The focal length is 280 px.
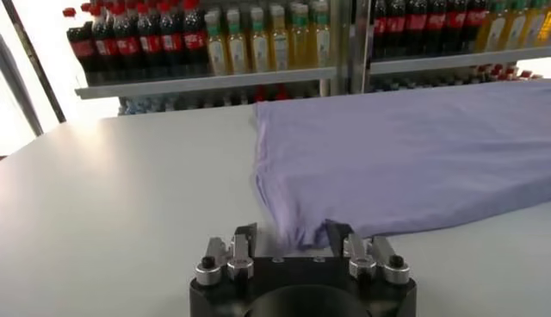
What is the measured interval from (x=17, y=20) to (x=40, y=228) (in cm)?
83.4

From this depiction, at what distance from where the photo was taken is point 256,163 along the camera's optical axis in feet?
1.080

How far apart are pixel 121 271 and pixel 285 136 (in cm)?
24.5

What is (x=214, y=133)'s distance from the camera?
1.332 ft

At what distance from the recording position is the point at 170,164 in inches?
13.45

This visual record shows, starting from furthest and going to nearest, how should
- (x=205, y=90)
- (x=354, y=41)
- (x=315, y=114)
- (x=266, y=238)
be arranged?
(x=205, y=90)
(x=354, y=41)
(x=315, y=114)
(x=266, y=238)

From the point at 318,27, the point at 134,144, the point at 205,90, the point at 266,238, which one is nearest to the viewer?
the point at 266,238

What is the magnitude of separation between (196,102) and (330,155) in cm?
98.3

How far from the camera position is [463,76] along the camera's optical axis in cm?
127.2

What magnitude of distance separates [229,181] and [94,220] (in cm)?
13.2

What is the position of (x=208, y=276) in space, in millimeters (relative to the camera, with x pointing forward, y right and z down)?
(156, -37, 63)

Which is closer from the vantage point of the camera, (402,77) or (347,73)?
(347,73)

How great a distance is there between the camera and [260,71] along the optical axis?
3.232 feet

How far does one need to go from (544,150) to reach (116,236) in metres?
0.447

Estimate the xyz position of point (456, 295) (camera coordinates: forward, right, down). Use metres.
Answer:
(0.180, 0.116, 0.085)

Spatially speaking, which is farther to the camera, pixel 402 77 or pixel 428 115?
pixel 402 77

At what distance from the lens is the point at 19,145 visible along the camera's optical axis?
172.9 cm

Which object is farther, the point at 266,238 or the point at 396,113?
the point at 396,113

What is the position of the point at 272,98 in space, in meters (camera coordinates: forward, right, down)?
(1.115, -0.012, -0.252)

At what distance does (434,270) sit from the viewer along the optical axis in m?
0.196

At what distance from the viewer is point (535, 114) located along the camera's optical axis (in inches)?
15.45

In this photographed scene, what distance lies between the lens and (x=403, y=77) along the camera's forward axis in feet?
4.092

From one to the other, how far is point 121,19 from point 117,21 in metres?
0.016
